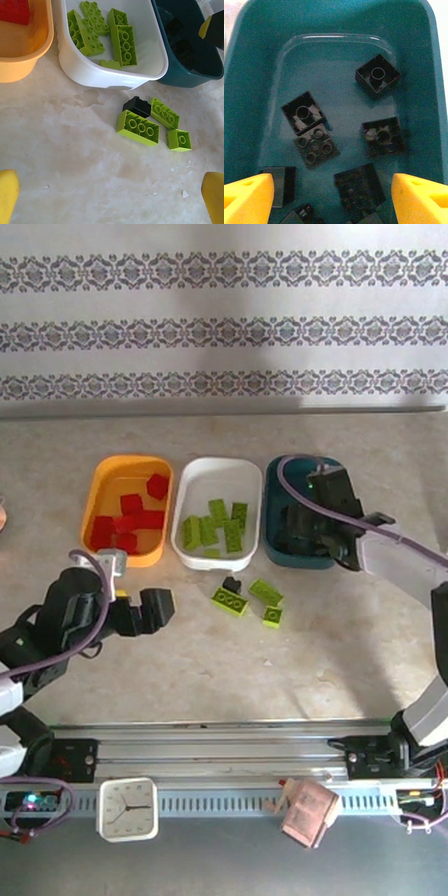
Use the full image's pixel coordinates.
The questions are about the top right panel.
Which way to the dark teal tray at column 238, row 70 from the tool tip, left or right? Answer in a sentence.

Relative to the gripper, the dark teal tray at column 238, row 70 is on the left.

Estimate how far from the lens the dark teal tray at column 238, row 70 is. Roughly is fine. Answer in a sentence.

The dark teal tray at column 238, row 70 sits 0.16 m from the camera.

